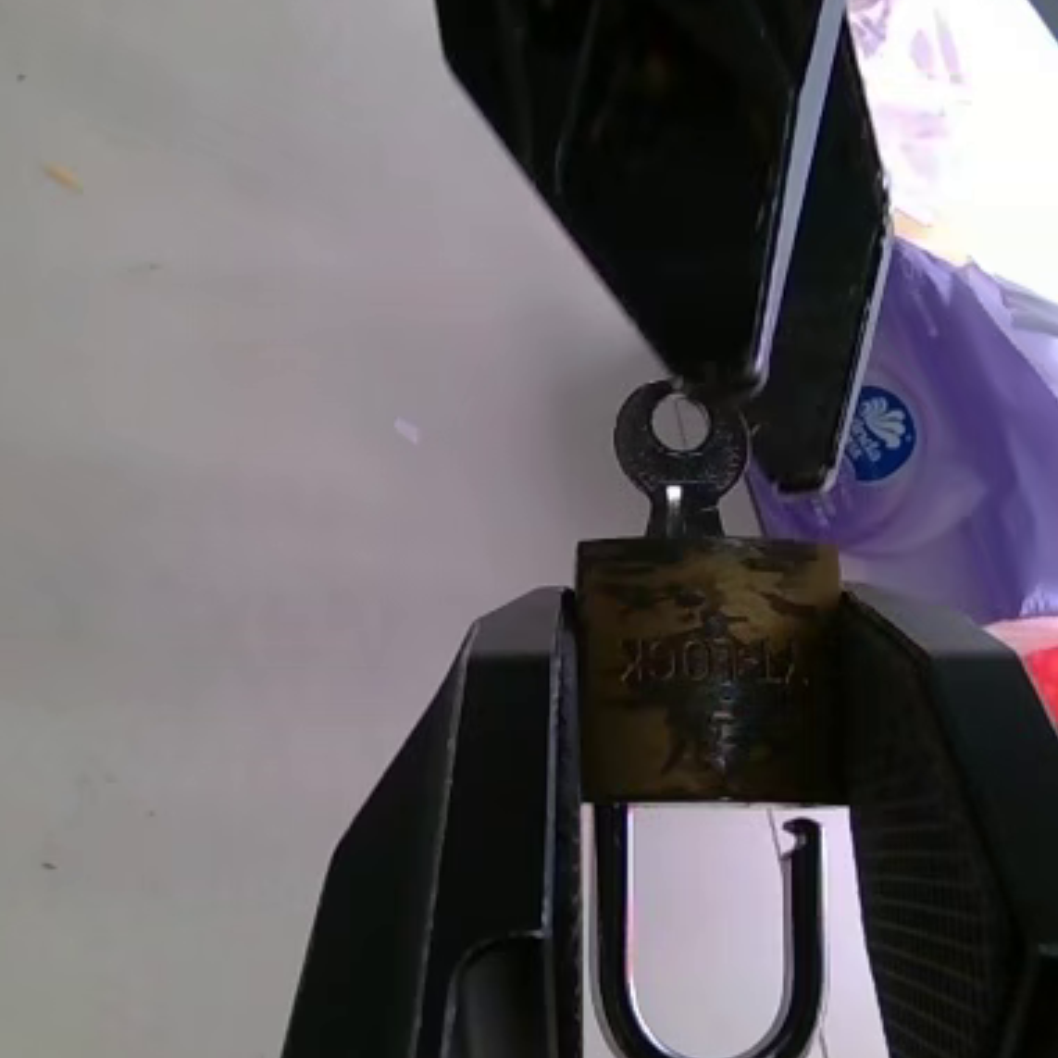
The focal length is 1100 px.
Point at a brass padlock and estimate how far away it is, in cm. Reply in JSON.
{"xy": [706, 703], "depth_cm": 9.4}
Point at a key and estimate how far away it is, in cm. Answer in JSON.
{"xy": [673, 459], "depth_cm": 11.0}
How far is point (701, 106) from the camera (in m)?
0.08
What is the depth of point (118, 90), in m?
0.23
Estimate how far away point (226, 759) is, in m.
0.19
